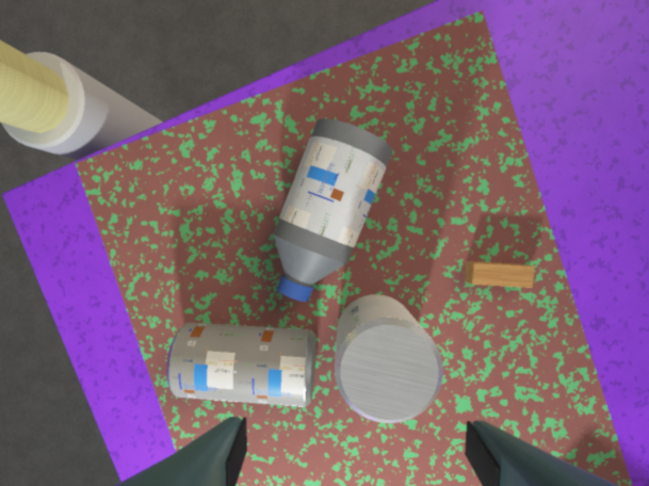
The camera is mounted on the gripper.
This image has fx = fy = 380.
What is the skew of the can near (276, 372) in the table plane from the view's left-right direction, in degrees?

3 deg

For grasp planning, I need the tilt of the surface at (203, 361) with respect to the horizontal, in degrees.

17 deg

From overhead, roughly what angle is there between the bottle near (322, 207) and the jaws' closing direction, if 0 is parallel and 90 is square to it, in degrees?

68 deg

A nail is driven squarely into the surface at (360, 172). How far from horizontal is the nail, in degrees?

61 deg

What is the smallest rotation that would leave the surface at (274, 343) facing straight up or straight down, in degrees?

52 deg

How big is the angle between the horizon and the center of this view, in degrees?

87 deg

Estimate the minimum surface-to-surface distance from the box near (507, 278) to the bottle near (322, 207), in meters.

0.104 meters

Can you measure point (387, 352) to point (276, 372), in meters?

0.100 meters

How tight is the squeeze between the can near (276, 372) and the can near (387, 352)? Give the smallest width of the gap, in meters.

0.019 meters

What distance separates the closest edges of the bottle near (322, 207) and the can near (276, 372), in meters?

0.027 meters

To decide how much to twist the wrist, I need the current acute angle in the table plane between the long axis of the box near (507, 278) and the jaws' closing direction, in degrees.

3 deg

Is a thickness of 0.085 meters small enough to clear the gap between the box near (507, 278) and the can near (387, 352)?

Nope

